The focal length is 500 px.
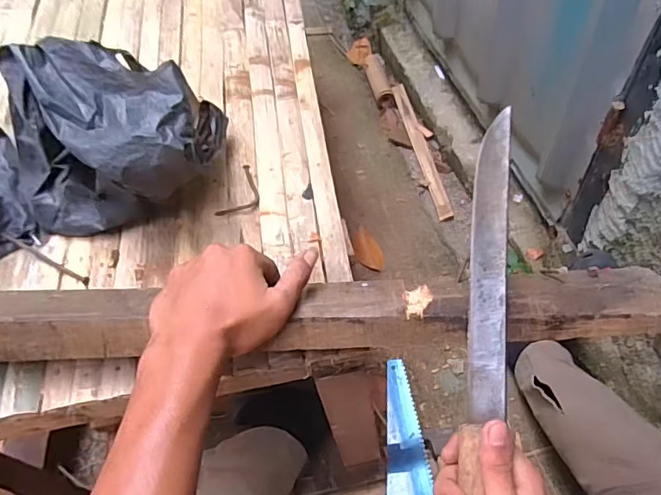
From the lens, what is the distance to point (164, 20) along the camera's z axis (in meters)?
0.81

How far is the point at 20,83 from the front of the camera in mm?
499

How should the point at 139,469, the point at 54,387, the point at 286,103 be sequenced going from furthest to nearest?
the point at 286,103, the point at 54,387, the point at 139,469

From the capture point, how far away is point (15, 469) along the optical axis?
22.70 inches

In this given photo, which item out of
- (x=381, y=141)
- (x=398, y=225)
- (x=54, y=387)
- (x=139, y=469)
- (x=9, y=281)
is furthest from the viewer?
(x=381, y=141)

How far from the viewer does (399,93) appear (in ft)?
4.45

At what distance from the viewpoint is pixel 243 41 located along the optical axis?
763mm

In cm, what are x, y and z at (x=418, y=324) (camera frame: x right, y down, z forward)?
(7.4, 6.4, 39.7)

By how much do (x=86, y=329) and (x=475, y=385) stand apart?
304 mm

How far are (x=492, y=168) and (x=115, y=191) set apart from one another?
0.35 metres

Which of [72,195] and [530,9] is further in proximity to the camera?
[530,9]

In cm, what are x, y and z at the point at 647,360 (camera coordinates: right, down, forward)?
(54.4, 19.3, 75.8)

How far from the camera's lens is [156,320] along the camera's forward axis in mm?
385

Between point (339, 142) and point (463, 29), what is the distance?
15.04 inches

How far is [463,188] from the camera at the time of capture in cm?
114.5

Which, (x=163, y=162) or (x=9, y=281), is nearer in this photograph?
(x=163, y=162)

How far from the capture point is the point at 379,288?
0.43 m

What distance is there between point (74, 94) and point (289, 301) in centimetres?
26.6

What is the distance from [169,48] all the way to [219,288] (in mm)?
499

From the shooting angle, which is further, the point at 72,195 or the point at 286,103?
the point at 286,103

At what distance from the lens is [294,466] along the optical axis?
2.148ft

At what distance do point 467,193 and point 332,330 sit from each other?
2.688ft

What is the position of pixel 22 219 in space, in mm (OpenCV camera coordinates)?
(-300, -23, 562)
